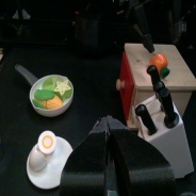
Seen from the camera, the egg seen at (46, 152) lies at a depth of 35.6 centimeters.
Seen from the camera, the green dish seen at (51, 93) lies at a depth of 50.4 centimeters.
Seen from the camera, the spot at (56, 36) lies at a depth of 78.8 centimeters.
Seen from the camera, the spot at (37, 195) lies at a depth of 34.9 centimeters.
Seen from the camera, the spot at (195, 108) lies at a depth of 55.4 centimeters.
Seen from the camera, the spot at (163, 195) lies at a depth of 7.1 centimeters.
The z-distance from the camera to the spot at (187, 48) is 78.0 centimeters.
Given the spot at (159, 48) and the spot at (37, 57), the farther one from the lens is the spot at (37, 57).
